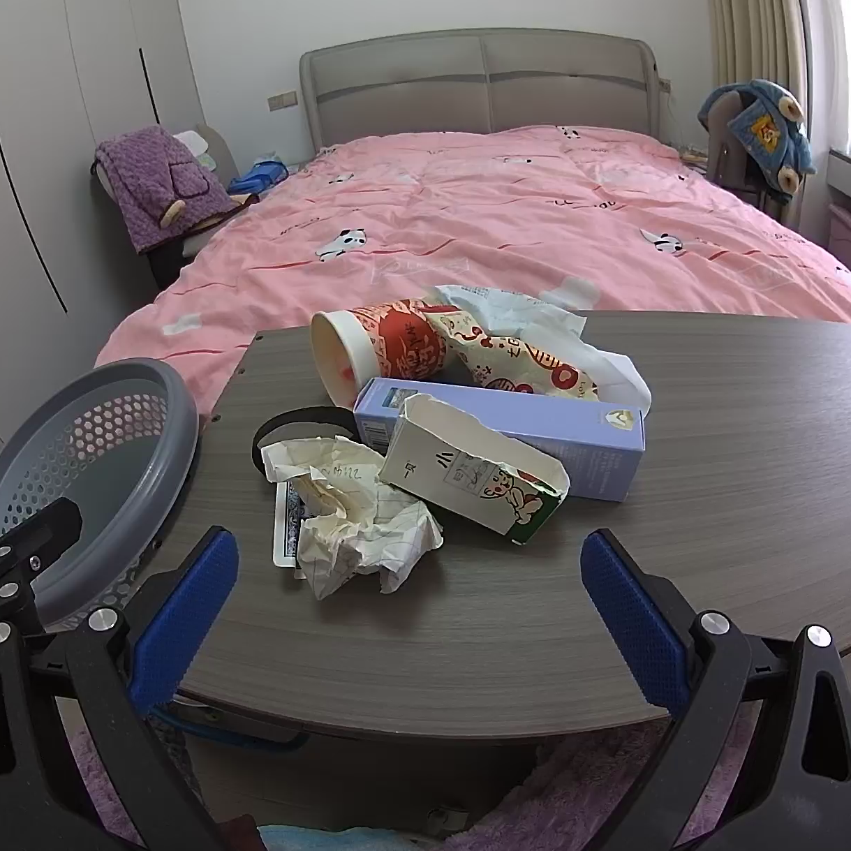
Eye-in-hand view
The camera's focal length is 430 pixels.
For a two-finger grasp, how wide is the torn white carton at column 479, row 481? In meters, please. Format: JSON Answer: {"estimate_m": 0.04}
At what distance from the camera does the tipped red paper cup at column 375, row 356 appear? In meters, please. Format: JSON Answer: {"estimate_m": 0.25}
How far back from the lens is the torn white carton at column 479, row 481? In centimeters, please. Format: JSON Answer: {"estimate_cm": 19}
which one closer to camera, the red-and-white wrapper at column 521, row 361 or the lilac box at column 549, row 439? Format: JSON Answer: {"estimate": "lilac box"}
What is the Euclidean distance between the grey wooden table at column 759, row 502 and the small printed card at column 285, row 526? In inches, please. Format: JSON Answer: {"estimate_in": 11}
